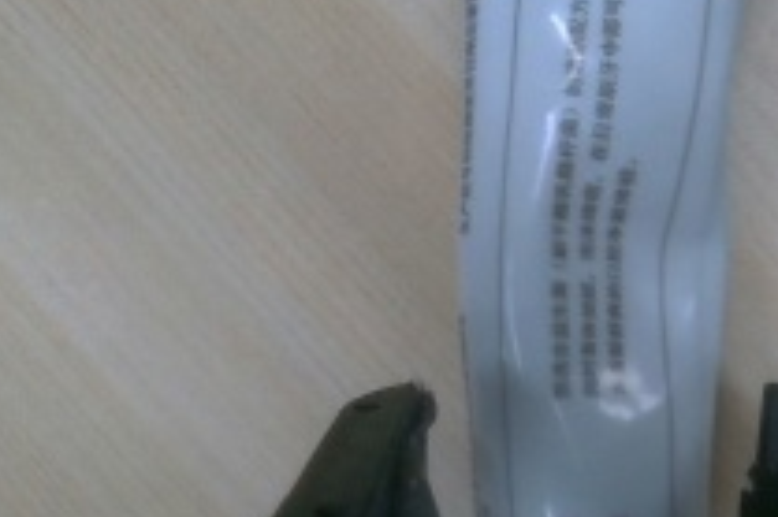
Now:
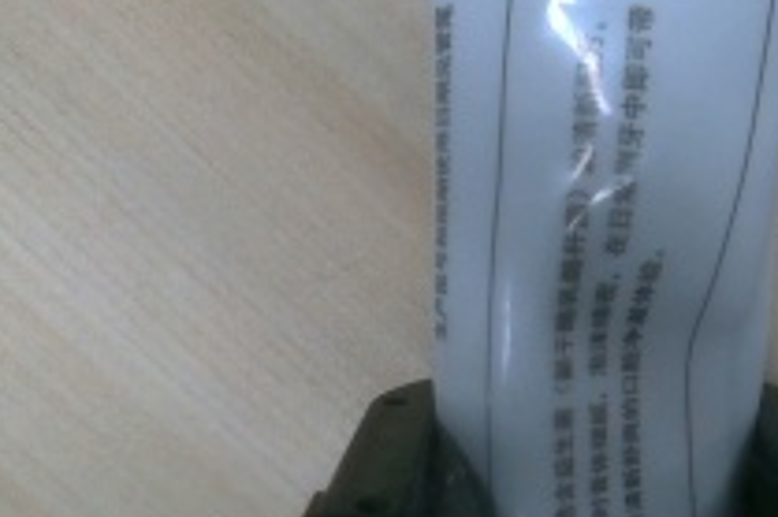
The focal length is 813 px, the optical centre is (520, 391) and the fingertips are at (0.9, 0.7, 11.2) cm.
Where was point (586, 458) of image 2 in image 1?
[578, 325]
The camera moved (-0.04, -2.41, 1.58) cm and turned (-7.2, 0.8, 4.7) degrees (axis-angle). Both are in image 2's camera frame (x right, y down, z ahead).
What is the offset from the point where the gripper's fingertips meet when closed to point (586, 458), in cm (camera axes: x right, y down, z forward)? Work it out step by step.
In image 1: (578, 325)
Lens distortion: small
Corrected for the turn = (578, 325) rotated by (7.2, -0.8, -4.7) degrees = (558, 217)
Disparity in y = 217 - 458 = -241 px
Pixels from centre = 217 - 391 = -174 px
Depth = (focal length × move down - pixels from centre × move ahead) / disparity = (813 × (-2.41) - (-174) × 1.58) / (-241) = (-1959.33 - (-274.92)) / (-241) = -1684.41 / (-241) = 7.0 cm
Right of the camera = (x - centre x) × depth / focal length = (586 - 520) × 7.0 / 813 = 0.6 cm
Down from the camera = (y - centre y) × depth / focal length = (458 - 391) × 7.0 / 813 = 0.6 cm
Offset = (right, down, depth) - fingertips = (0.6, 0.6, 7.0) - (0.9, 0.7, 11.2) = (-0.3, -0.1, -4.2) cm
Is that point where the fingertips would close? maybe
